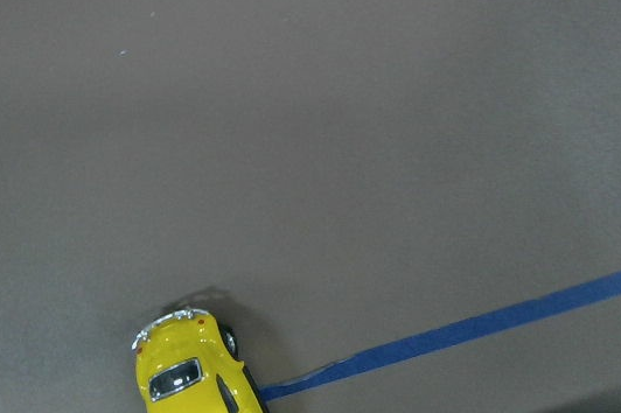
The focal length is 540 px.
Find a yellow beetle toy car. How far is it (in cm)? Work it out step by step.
Pixel: (195, 384)
Edge pixels: (146, 407), (243, 362)
Apparent size = √((243 - 146)² + (407 - 362)²) = 107 px
True size ≈ 4.6 cm
Distance = focal length · true size / apparent size = 540 · 4.6 / 107 = 23.2 cm
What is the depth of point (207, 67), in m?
0.263
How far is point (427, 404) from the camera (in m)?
0.254
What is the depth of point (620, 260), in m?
0.243
